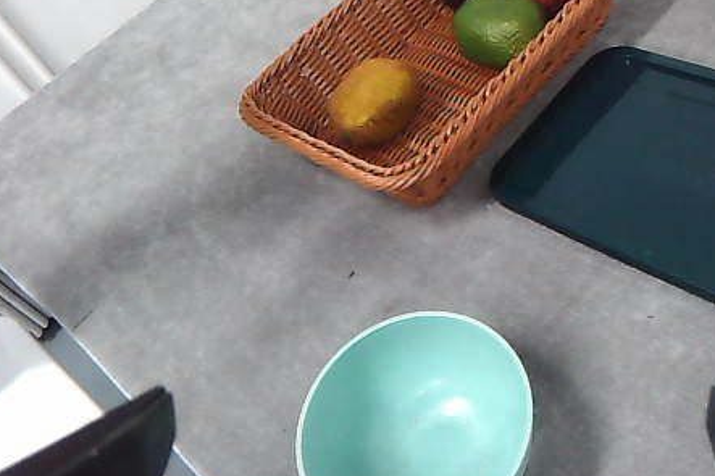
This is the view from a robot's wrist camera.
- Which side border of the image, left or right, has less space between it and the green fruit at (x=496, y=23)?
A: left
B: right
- B
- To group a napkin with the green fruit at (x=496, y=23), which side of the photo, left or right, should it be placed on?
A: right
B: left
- A
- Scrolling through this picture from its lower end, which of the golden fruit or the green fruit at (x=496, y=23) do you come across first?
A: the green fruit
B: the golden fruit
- B
